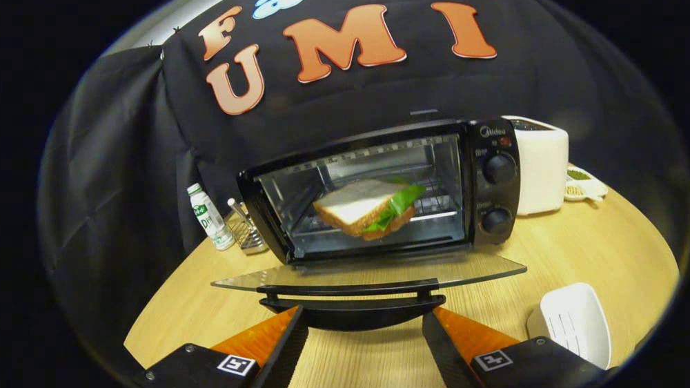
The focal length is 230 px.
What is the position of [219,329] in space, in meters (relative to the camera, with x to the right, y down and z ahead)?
(-0.208, 0.235, 0.253)

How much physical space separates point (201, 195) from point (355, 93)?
0.516 meters

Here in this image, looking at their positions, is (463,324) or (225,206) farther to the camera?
(225,206)

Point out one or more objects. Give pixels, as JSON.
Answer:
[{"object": "worktop", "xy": [602, 236]}]

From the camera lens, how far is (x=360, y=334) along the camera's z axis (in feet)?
0.662

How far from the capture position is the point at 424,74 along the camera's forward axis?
0.537 m

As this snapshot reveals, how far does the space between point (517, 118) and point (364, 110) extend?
42.4 cm

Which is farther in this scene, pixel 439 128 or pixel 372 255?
pixel 372 255

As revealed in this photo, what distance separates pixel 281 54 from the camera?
0.584m

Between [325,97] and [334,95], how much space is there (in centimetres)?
3.1

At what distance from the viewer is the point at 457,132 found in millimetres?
197

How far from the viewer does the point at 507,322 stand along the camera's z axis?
0.505 ft

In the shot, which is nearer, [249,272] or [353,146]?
[353,146]

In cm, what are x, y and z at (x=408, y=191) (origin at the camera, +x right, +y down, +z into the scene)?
(7.4, -0.4, 26.0)

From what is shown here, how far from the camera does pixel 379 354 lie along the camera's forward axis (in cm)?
17.1

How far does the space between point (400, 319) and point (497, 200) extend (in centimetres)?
18.6

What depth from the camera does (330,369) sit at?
0.166 m

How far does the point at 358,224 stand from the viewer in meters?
0.243
